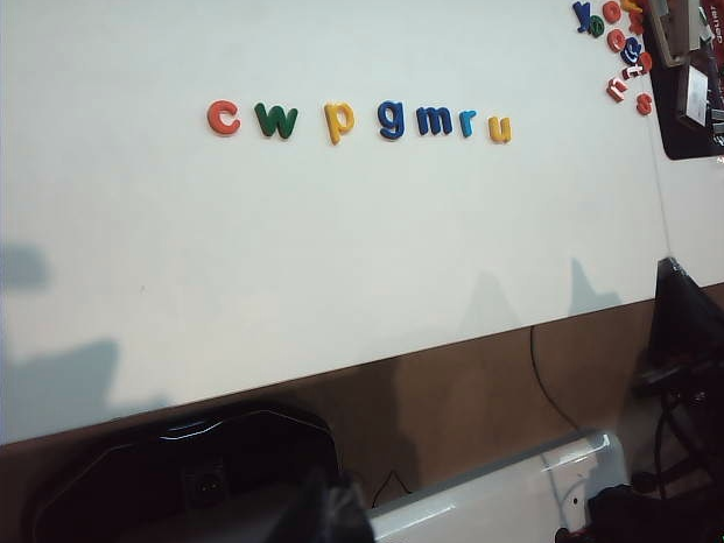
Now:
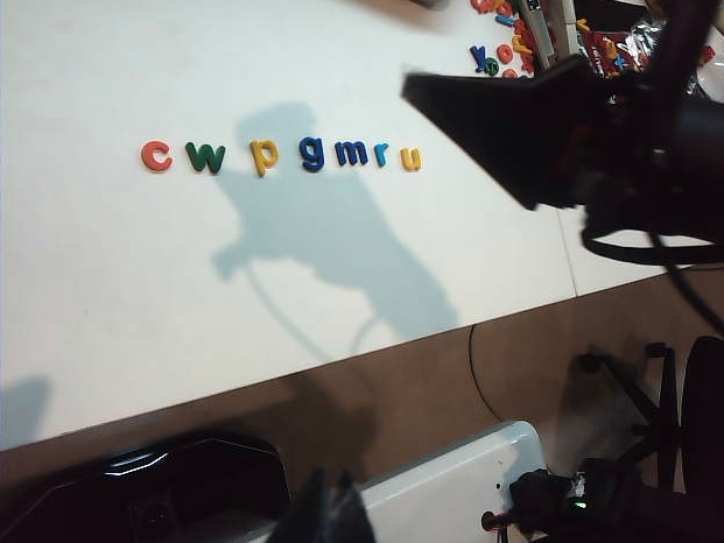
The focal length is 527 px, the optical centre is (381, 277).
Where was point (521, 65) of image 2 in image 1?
[629, 26]
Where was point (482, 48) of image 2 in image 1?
[586, 4]
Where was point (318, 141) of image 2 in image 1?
[399, 106]
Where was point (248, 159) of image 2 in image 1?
[322, 123]
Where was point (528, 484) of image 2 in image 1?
[609, 500]
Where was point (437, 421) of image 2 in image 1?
[493, 409]
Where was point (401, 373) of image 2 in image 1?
[458, 357]
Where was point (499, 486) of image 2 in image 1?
[577, 501]
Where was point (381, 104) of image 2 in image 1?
[470, 66]
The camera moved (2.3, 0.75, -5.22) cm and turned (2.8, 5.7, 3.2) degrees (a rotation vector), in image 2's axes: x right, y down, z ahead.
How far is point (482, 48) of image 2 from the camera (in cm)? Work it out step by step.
Same point in image 1: (586, 4)
Lens distortion: small
With the camera's turn undone = (586, 4) rotated by (-2.8, -5.7, -3.2) degrees = (510, 35)
Disparity in x = 510 - 482 = 28 px
Pixels from centre = 510 - 381 = 129 px
Depth = (focal length * move right - pixels from centre * move ahead) / disparity = (527 * 2.3 - 129 * (-5.22)) / 28 = (1212.1 - (-673.38)) / 28 = 1885.48 / 28 = 67.3 cm
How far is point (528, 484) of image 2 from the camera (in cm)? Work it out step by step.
Same point in image 1: (609, 500)
Lens distortion: small
With the camera's turn undone = (609, 500) rotated by (-2.8, -5.7, -3.2) degrees = (566, 510)
Disparity in x = 566 - 528 = 38 px
Pixels from centre = 566 - 381 = 185 px
Depth = (focal length * move right - pixels from centre * move ahead) / disparity = (527 * 2.3 - 185 * (-5.22)) / 38 = (1212.1 - (-965.7)) / 38 = 2177.8 / 38 = 57.3 cm
